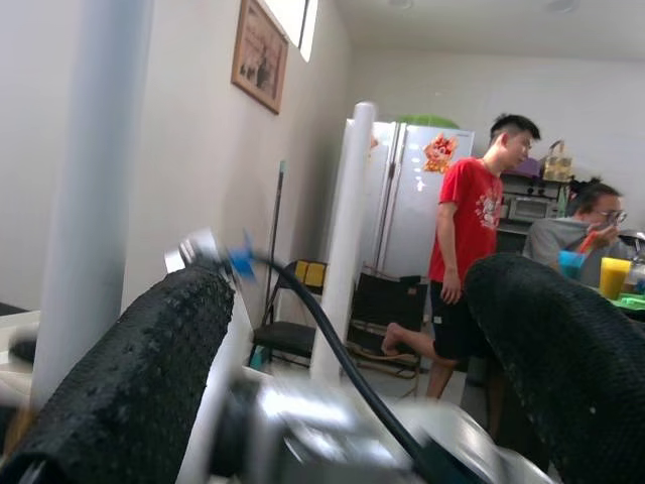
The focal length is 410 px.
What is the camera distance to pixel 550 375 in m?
0.071

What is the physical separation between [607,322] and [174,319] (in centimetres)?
7.3

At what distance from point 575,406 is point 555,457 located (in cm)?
1.1

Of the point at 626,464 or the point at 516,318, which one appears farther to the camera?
the point at 516,318

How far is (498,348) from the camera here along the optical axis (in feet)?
0.291

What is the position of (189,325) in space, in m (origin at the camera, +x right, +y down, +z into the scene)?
(-0.025, 0.015, 0.075)

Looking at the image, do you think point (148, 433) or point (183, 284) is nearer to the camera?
point (148, 433)

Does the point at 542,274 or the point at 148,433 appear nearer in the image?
the point at 148,433

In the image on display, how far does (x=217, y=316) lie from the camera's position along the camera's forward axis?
3.46 inches

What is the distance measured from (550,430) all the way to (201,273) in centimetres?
7.3

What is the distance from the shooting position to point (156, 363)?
2.51 inches

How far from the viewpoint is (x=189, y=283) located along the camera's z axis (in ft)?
0.268

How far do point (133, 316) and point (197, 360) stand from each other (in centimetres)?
1.4

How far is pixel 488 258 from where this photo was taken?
102 mm

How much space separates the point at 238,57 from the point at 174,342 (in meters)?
1.381

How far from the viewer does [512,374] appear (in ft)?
0.270

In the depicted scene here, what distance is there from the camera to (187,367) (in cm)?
7.2

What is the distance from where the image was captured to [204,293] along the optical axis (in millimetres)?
83

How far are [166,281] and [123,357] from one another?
2.4 cm

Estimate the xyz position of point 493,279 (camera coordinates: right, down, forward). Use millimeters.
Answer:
(38, 9, 93)

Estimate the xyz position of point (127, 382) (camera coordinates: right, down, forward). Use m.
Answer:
(-0.029, 0.021, 0.059)
